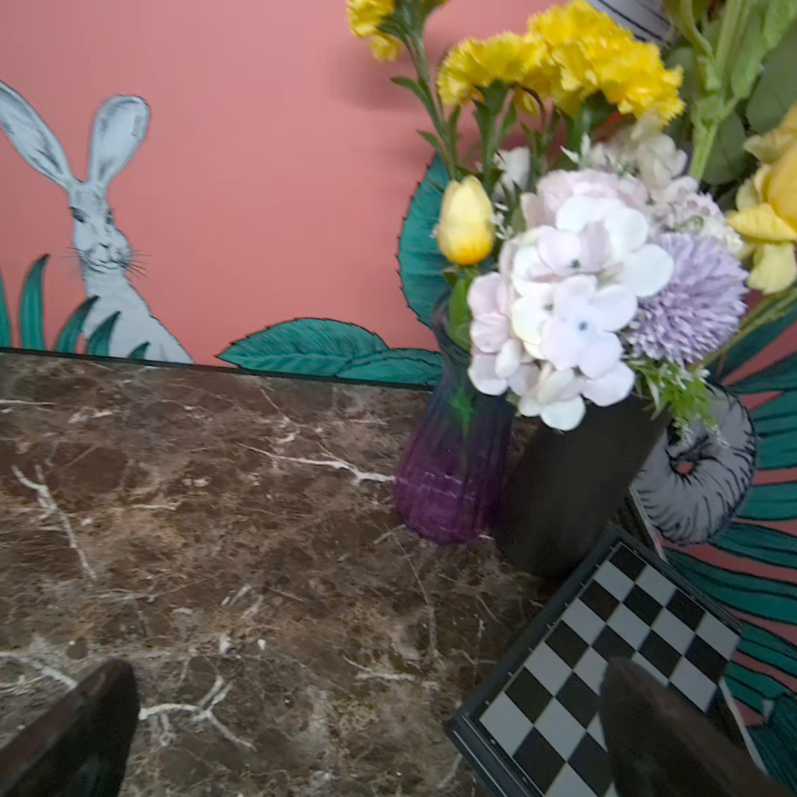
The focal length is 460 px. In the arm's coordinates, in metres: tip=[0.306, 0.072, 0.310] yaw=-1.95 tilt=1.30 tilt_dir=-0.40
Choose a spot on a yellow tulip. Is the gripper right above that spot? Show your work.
Yellow tulip: at (467, 208)
Going straight down, the gripper lands: below the picture
Gap right in the picture ≈ 0.056 m
Gap up in the picture ≈ 0.231 m
Picture right, in the arm's axes = (cos(yaw), sin(yaw)) = (cos(-1.95), sin(-1.95)) = (-0.370, -0.929)
Picture up, in the arm's axes = (-sin(yaw), cos(yaw)) = (0.929, -0.370)
Move = gap right × picture right + gap up × picture up = 0.056 × (-0.370, -0.929) + 0.231 × (0.929, -0.370) = (0.194, -0.137) m
New position = tip + move = (0.306, 0.072) + (0.194, -0.137) = (0.500, -0.065) m
Distance to move = √(0.194² + (-0.137)²) = 0.237 m
Lined up (within 0.02 m)? 0.237 ≥ 0.02, so no
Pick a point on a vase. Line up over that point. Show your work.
Vase: at (454, 457)
Going straight down, the gripper lands: below the picture
Gap right in the picture ≈ 0.090 m
Gap up in the picture ≈ 0.241 m
Picture right, in the arm's axes = (cos(yaw), sin(yaw)) = (cos(-1.95), sin(-1.95)) = (-0.370, -0.929)
Picture up, in the arm's axes = (-sin(yaw), cos(yaw)) = (0.929, -0.370)
Move = gap right × picture right + gap up × picture up = 0.090 × (-0.370, -0.929) + 0.241 × (0.929, -0.370) = (0.191, -0.173) m
New position = tip + move = (0.306, 0.072) + (0.191, -0.173) = (0.497, -0.101) m
Distance to move = √(0.191² + (-0.173)²) = 0.258 m
Already lined up (within 0.02 m)? 0.258 ≥ 0.02, so no
